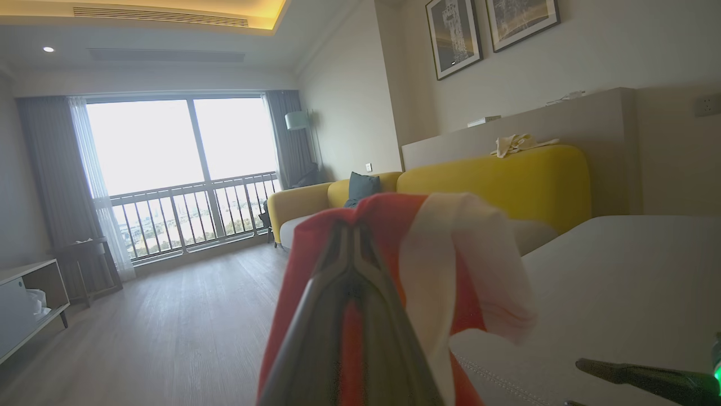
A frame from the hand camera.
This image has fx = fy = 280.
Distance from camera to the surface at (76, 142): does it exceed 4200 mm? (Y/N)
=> N
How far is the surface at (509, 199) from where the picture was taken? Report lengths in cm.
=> 132.0 cm
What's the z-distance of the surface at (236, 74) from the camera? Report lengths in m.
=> 3.130 m
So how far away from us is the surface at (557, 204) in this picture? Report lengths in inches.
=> 46.0 in
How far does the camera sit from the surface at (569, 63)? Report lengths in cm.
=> 143.7 cm
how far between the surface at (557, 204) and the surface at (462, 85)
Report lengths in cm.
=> 117.2 cm
